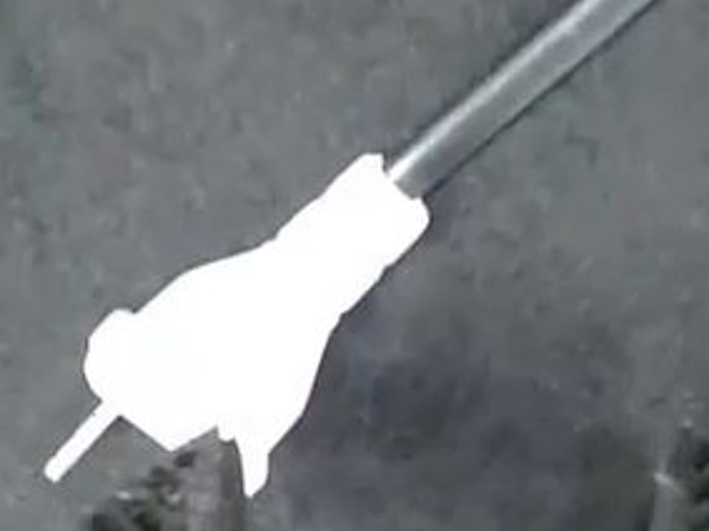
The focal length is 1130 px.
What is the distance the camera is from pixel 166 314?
127 millimetres

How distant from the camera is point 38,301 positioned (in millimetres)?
130

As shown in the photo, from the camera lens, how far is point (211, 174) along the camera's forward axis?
12.2 cm

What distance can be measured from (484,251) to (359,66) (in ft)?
0.082

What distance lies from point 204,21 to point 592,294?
0.170ft

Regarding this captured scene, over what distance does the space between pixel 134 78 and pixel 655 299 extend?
0.202 feet

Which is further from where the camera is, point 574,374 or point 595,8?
point 574,374

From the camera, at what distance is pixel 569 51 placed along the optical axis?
0.115 meters

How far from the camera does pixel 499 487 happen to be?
5.55 inches

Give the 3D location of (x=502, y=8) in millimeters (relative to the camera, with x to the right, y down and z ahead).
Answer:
(14, -25, 113)

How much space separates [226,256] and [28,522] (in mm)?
48

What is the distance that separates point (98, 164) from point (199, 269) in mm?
16

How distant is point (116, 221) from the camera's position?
0.410 ft

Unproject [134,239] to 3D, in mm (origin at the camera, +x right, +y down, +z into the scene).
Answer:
(-25, -3, 126)

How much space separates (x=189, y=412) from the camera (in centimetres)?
12.5

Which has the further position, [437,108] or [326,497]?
[326,497]

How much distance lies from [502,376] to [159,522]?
0.148 feet

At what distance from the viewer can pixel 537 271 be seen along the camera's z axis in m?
0.127

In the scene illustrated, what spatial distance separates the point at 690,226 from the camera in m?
0.124

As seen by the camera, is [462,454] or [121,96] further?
[462,454]

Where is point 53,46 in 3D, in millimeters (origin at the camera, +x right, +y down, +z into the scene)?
(-31, -22, 116)
